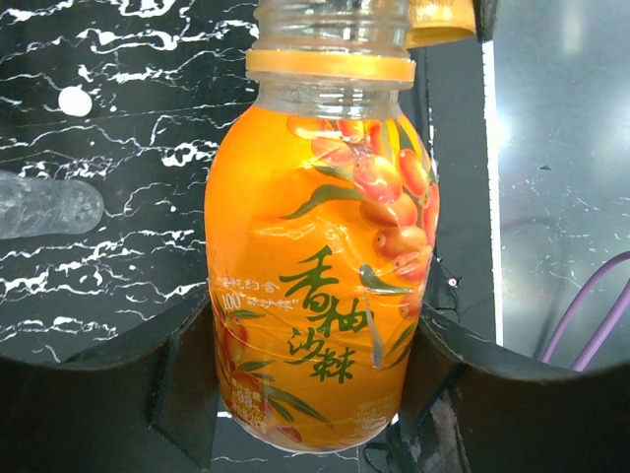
1. The spot at pixel <220, 363> and the spot at pixel <486, 435>: distance?
1) 127 millimetres
2) 70 millimetres
2) 70 millimetres
2. The spot at pixel <315, 107> and the spot at pixel <478, 445>: distance?
1) 29 millimetres
2) 113 millimetres
3) 46 millimetres
4) 72 millimetres
4) 72 millimetres
3. The spot at pixel <516, 40> and the spot at pixel <428, 318>: distance?
1) 187 millimetres
2) 411 millimetres
3) 85 millimetres
2) 411 millimetres
4. Is the spot at pixel <478, 445> at a shallower depth than the spot at pixel <220, 363>?
1) Yes
2) No
1) Yes
5. The spot at pixel <516, 40> is how far from the camera?
1) 395 millimetres
2) 790 millimetres
1) 395 millimetres
6. Which is further into the scene, the spot at pixel <428, 318> or the spot at pixel <486, 435>?
1) the spot at pixel <486, 435>
2) the spot at pixel <428, 318>
2) the spot at pixel <428, 318>
